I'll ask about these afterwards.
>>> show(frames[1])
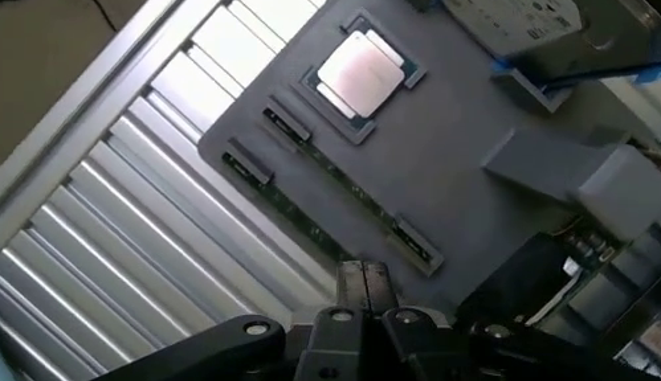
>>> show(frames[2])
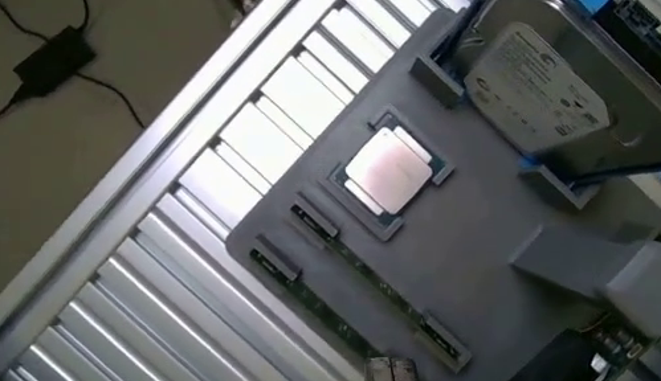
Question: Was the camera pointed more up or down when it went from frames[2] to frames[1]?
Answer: Down.

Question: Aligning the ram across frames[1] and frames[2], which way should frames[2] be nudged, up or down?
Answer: Up.

